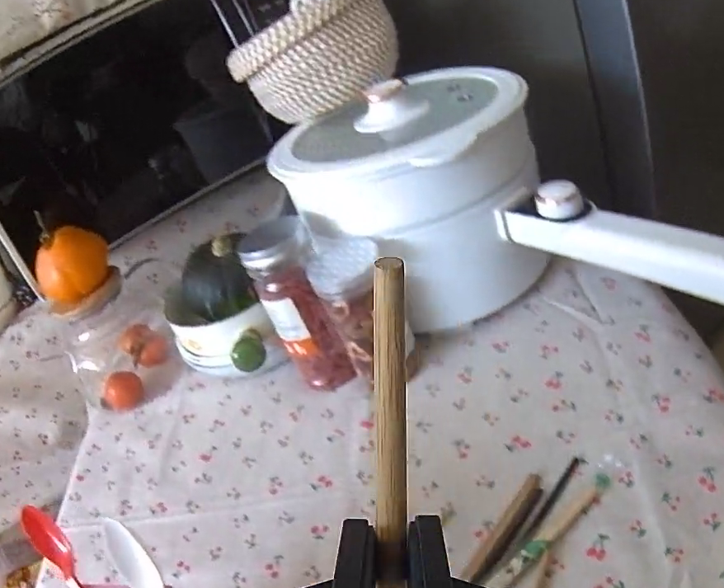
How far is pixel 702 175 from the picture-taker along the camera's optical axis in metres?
0.665

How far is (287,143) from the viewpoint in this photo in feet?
1.864

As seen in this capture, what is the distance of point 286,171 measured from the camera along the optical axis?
19.82 inches

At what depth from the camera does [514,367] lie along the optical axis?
1.587 ft

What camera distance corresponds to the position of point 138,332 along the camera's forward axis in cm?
67.1

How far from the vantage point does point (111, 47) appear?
61.4 centimetres

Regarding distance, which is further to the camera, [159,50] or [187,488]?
[159,50]

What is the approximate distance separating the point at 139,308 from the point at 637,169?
1.859ft

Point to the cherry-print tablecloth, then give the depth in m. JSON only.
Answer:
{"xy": [677, 473], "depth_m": 0.346}

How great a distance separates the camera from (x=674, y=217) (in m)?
0.661

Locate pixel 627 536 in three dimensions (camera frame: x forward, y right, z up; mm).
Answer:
(325, 162, -145)

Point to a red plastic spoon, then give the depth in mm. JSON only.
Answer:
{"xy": [46, 539], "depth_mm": 297}

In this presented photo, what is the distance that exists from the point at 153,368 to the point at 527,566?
1.566 feet

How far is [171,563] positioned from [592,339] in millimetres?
386

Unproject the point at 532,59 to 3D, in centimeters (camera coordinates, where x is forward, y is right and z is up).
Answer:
(68.5, 20.1, 29.0)

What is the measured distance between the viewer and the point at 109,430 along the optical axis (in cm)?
59.7

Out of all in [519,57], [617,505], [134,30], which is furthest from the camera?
[519,57]

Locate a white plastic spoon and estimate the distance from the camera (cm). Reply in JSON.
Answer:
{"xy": [133, 564], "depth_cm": 27.8}

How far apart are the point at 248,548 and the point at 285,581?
4.7 centimetres
